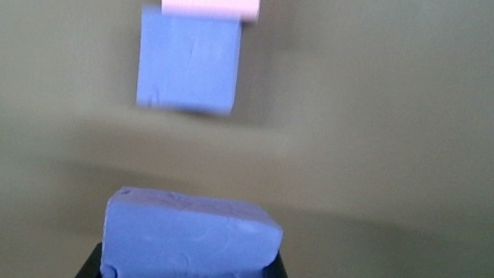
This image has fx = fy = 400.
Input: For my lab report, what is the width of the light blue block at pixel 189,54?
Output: 61 mm
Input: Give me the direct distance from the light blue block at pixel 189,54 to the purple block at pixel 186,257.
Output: 153 mm
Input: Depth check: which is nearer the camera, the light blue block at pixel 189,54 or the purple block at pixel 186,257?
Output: the purple block
